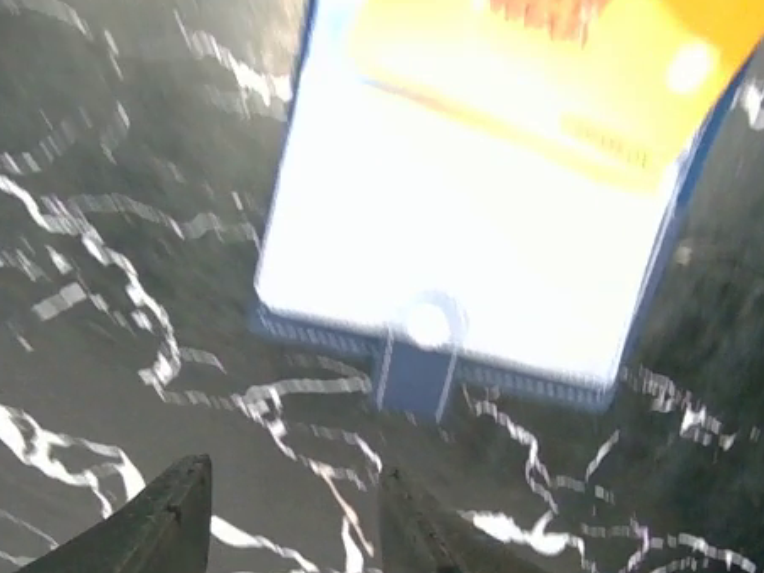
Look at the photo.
> How much farther forward along the approach axis is the orange-yellow credit card than the fingertips? Report lengths in cm.
7.8 cm
> Side offset from my fingertips to the orange-yellow credit card? Report lengths in cm.
Right: 6.6 cm
